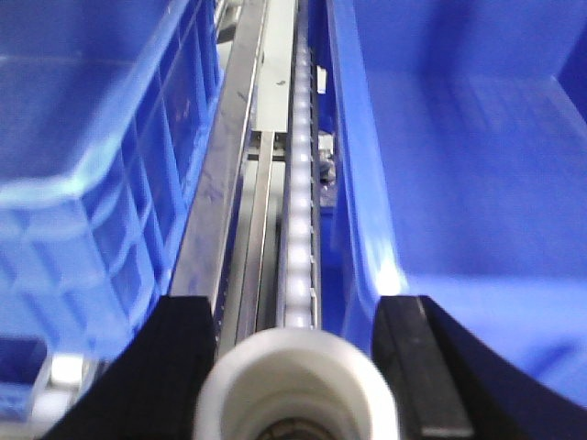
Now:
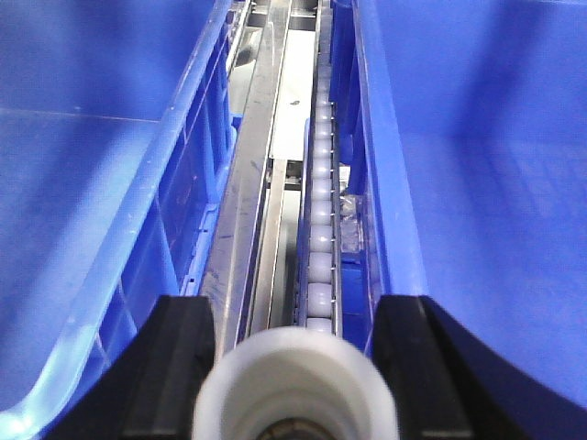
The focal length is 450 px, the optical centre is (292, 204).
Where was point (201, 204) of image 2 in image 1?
[194, 126]
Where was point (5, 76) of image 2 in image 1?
[12, 24]
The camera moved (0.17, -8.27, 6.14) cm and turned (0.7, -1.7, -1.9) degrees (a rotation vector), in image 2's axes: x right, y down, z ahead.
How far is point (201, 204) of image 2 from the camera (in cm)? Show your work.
Match in image 1: (194, 126)
Lens distortion: small
Without the rotation = (194, 126) rotated by (-0.7, 1.7, 1.9) degrees = (211, 129)
Shift in y = 129 - 204 = -75 px
Pixels from centre = 129 - 204 = -75 px
Depth = (focal length * move down - pixels from centre * move ahead) / shift = (450 * (-8.27) - (-75) * 6.14) / (-75) = (-3721.5 - (-460.5)) / (-75) = -3261 / (-75) = 43.5 cm
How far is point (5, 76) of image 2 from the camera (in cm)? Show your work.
Match in image 1: (12, 24)
Lens distortion: small
Without the rotation = (12, 24) rotated by (-0.7, 1.7, 1.9) degrees = (37, 25)
Shift in y = 25 - 76 = -51 px
Pixels from centre = 25 - 204 = -179 px
Depth = (focal length * move down - pixels from centre * move ahead) / shift = (450 * (-8.27) - (-179) * 6.14) / (-51) = (-3721.5 - (-1099.06)) / (-51) = -2622.44 / (-51) = 51.4 cm
